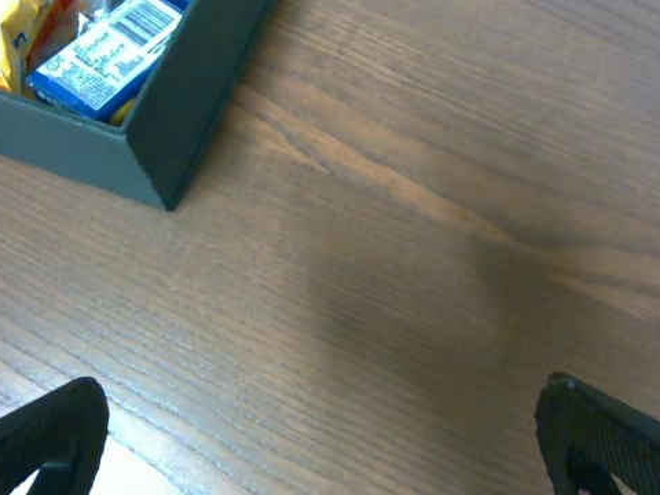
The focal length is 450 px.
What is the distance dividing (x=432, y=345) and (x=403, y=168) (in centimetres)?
10.4

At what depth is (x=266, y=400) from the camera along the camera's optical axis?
21.8cm

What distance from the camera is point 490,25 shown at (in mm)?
311

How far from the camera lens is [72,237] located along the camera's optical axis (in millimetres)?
231

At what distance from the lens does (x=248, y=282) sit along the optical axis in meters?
0.235

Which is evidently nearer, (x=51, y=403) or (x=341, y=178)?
(x=51, y=403)

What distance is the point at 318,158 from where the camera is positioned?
263 millimetres

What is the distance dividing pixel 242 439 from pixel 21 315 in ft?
0.413

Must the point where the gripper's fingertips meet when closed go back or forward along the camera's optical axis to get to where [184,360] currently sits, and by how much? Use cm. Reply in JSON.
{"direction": "forward", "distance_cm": 12.4}

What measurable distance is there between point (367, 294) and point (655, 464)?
0.585 feet

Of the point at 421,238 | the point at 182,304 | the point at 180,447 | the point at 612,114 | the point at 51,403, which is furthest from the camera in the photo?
the point at 612,114

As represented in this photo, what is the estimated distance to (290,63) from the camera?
0.281 m

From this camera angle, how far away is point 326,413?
0.220 metres

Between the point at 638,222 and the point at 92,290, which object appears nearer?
the point at 92,290

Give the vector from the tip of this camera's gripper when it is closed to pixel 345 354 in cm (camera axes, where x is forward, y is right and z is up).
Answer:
(13.5, 1.1, -2.0)

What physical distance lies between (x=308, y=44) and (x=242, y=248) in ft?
0.472

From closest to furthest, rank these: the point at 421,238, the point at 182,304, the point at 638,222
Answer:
the point at 182,304
the point at 421,238
the point at 638,222

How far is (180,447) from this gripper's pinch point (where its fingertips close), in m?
0.144

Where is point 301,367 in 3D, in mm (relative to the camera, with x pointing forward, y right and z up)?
(225, -14, -61)

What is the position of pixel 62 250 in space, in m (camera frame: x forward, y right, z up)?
(0.228, -0.140, -0.002)

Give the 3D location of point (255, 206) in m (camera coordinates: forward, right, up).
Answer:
(0.249, -0.042, 0.023)

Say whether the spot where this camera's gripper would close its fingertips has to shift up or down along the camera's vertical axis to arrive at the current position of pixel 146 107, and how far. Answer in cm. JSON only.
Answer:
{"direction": "up", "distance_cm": 9.2}

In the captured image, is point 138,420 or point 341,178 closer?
point 138,420

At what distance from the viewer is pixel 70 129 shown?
7.12 inches

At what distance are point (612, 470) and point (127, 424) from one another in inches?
7.91

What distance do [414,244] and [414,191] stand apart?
0.106ft

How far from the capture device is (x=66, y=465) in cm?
8.2
